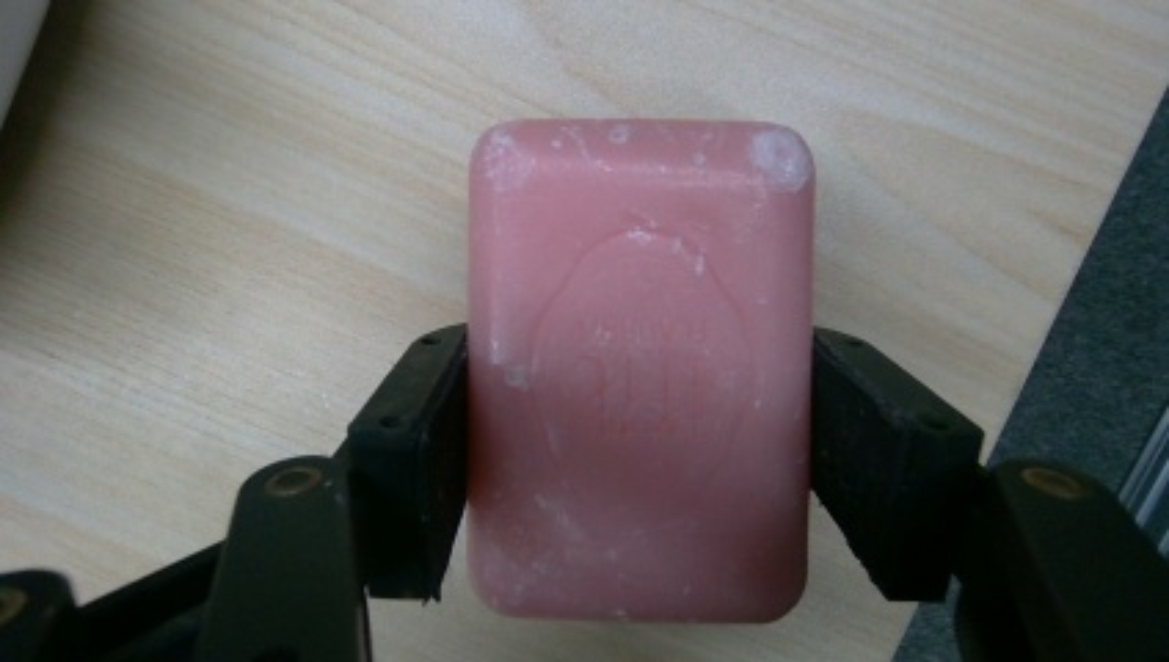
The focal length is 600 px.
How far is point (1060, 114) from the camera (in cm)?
12.1
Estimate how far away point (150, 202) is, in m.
0.13
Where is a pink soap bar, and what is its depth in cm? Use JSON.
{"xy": [638, 324], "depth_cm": 7.5}
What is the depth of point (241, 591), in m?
0.05
